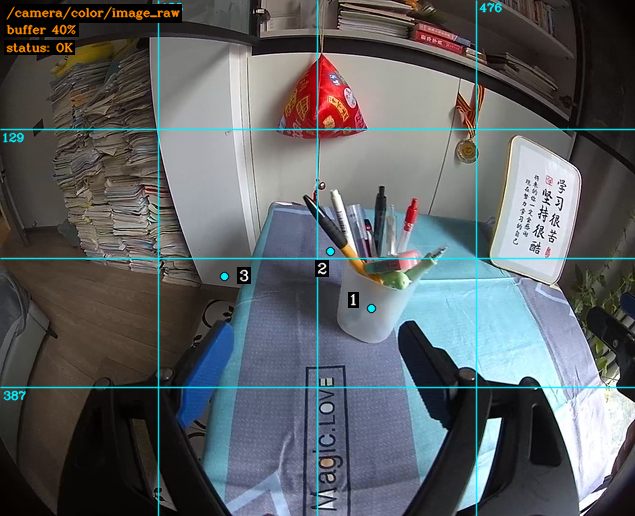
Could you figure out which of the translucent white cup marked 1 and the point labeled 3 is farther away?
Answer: point labeled 3
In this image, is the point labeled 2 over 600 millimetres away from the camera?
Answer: no
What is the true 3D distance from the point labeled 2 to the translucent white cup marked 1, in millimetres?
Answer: 163
